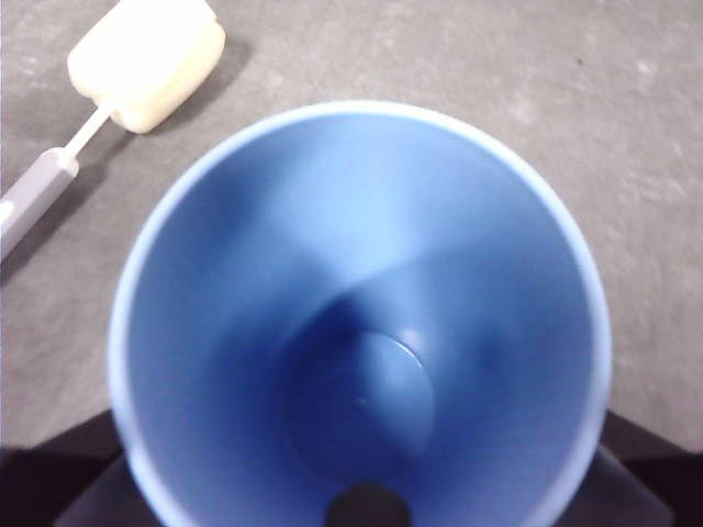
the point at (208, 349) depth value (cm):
10.1
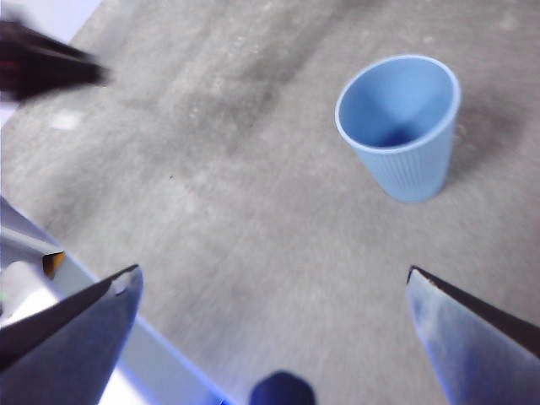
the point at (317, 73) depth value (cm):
45.4
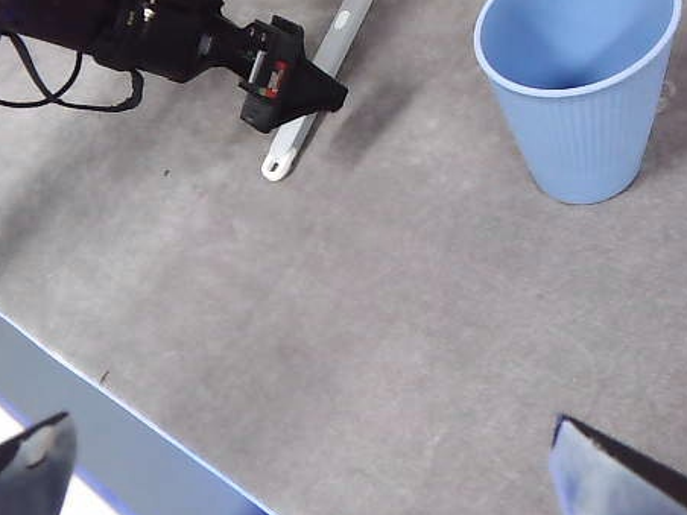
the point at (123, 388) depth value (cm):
43.2
